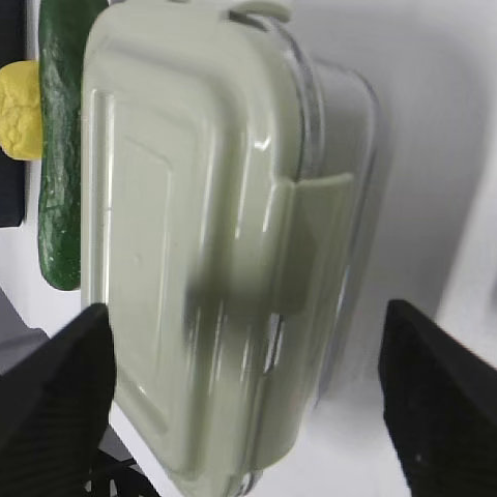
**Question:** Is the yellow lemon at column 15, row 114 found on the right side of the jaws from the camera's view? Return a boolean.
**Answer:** false

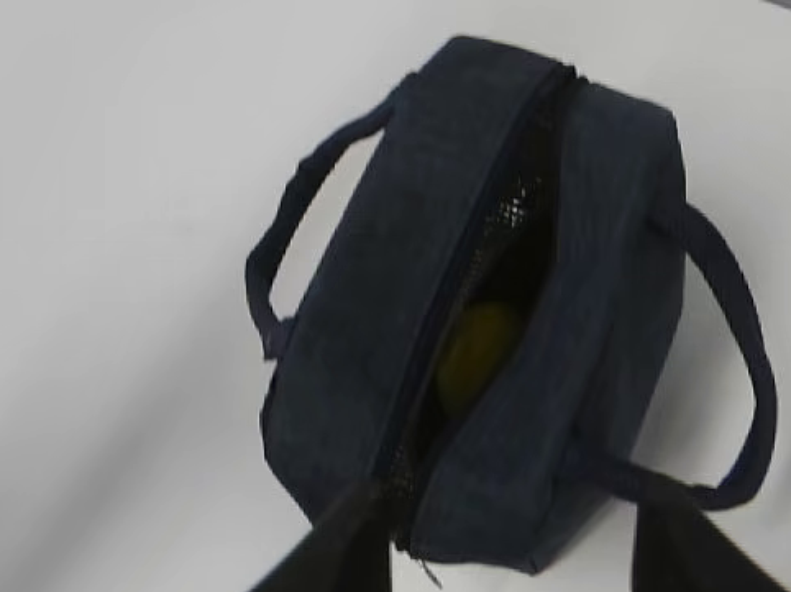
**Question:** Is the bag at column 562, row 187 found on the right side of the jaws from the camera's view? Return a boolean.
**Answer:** true

